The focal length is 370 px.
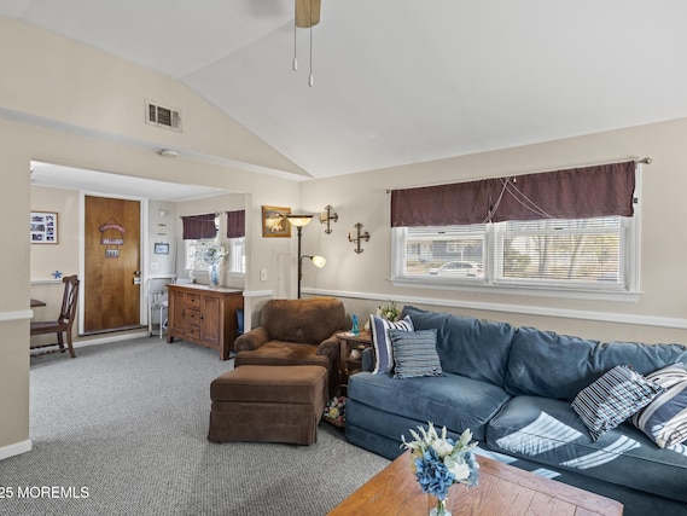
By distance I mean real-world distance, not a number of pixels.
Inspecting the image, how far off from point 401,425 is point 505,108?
98.0 inches

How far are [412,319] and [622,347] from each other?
5.02 feet

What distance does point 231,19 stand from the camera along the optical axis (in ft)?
8.43

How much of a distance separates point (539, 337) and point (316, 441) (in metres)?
1.83

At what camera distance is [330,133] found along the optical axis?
12.4ft

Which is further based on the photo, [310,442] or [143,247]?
[143,247]

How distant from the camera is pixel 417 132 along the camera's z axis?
3.42m

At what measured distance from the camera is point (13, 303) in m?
2.74

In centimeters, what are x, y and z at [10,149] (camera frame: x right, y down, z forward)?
(-233, -76, 270)

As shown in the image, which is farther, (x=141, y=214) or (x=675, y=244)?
(x=141, y=214)

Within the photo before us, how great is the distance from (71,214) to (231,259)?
236cm

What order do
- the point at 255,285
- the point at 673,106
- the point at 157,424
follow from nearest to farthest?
the point at 673,106 → the point at 157,424 → the point at 255,285

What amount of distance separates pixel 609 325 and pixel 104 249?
21.9 ft

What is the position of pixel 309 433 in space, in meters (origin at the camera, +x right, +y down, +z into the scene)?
(-0.25, 1.30, 2.79)

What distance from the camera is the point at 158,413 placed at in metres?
3.40

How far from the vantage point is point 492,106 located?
9.48 feet

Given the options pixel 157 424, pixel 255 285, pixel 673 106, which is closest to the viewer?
pixel 673 106

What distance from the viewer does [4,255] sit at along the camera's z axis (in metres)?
2.70

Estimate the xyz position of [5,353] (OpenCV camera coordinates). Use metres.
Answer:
(-2.39, 0.67, 2.73)

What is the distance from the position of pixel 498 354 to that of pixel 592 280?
0.98 meters

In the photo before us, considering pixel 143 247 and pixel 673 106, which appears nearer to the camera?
pixel 673 106

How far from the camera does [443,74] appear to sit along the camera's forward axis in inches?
106

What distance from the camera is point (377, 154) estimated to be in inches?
155
